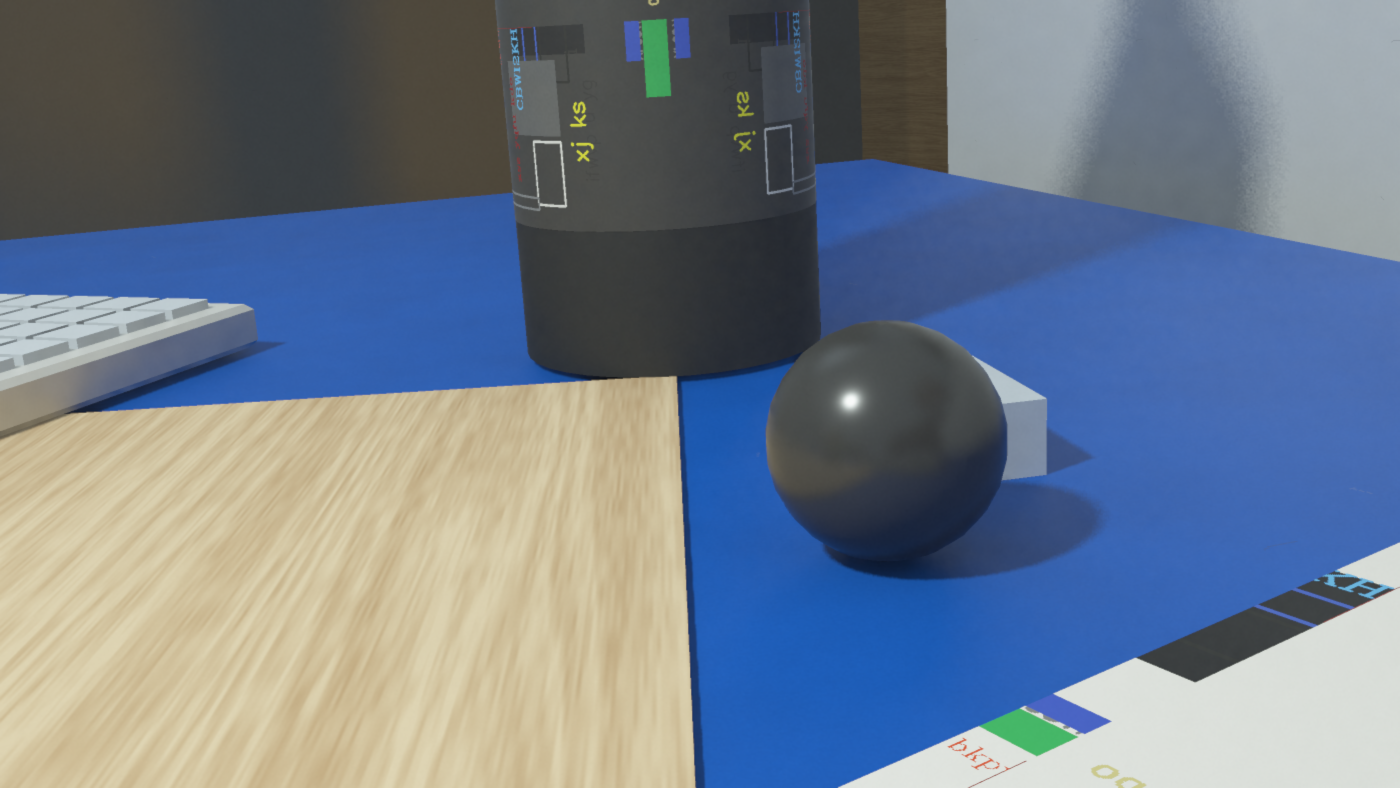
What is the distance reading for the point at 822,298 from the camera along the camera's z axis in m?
0.486

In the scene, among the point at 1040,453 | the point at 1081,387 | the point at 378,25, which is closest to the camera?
the point at 1040,453

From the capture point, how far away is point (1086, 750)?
0.128 metres

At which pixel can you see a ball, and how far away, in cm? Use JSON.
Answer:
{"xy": [886, 440], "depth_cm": 23.3}

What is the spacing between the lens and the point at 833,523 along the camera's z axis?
0.241 metres

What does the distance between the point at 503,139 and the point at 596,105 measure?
124.86 inches

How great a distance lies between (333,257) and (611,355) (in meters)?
0.291

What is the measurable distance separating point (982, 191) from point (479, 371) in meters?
0.385

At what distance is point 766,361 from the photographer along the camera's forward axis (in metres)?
0.394

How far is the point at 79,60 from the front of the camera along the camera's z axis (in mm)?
2614

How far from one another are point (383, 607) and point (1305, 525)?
0.166 metres

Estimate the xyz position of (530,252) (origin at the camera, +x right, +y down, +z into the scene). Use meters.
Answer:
(-0.048, -0.040, 0.399)

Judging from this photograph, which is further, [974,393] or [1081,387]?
[1081,387]

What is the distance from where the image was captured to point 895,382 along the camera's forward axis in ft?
0.772

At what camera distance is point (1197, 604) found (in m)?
0.231

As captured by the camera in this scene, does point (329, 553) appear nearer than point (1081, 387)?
Yes

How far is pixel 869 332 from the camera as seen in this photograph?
9.63 inches

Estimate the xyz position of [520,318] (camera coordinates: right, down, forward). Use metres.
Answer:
(-0.061, -0.026, 0.483)
